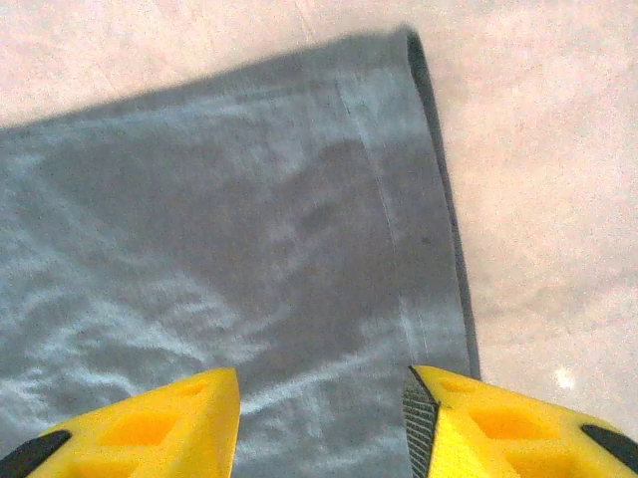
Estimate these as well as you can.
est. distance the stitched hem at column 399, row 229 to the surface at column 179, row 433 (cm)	10.3
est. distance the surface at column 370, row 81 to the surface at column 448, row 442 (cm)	11.0
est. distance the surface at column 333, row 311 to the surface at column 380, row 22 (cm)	10.6
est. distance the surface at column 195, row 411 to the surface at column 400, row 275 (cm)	9.8
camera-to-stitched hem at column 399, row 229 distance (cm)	14.4
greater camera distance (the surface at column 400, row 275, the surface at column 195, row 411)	surface at column 400, row 275
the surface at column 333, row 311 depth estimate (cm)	16.0
